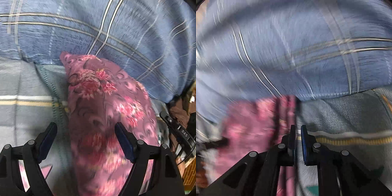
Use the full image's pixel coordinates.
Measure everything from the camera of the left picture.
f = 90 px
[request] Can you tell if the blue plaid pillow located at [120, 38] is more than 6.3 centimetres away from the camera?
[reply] Yes.
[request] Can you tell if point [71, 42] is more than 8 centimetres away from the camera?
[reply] Yes.
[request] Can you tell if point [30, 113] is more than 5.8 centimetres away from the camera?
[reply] Yes.
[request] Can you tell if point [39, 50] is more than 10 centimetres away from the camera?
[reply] Yes.
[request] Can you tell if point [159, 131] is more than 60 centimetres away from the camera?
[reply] No.
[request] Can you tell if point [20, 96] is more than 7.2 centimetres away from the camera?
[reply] Yes.
